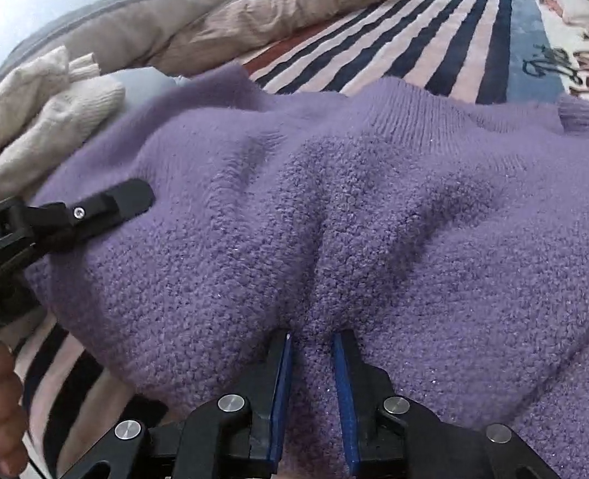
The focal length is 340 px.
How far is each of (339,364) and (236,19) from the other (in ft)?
2.456

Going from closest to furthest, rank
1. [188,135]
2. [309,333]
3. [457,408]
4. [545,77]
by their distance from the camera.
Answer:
[457,408] → [309,333] → [188,135] → [545,77]

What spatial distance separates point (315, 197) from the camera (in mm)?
121

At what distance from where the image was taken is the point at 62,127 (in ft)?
0.801

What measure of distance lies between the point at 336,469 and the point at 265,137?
14.0cm

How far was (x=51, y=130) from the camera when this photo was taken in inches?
9.21

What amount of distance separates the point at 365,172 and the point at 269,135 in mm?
51

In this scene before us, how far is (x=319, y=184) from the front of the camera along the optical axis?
0.406 ft

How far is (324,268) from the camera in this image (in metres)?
0.113

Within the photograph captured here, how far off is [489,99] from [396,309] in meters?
0.290

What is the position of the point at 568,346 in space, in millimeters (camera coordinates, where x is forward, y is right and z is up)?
(81, 92, -35)

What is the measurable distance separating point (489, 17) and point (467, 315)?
0.705m

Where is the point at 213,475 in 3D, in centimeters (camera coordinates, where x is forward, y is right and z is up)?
(5.1, -1.6, -4.4)

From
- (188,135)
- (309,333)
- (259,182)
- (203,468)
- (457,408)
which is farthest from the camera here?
(188,135)

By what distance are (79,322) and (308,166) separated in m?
0.116

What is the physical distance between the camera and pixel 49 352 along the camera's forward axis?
0.763 feet

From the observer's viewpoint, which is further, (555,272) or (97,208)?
(97,208)

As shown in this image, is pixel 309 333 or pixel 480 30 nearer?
pixel 309 333

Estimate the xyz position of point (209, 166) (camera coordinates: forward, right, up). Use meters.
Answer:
(0.136, -0.036, 0.030)

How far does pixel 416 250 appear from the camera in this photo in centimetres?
11.3

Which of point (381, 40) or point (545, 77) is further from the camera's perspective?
point (381, 40)

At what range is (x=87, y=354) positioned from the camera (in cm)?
21.7

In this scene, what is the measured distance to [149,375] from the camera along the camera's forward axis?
107 millimetres
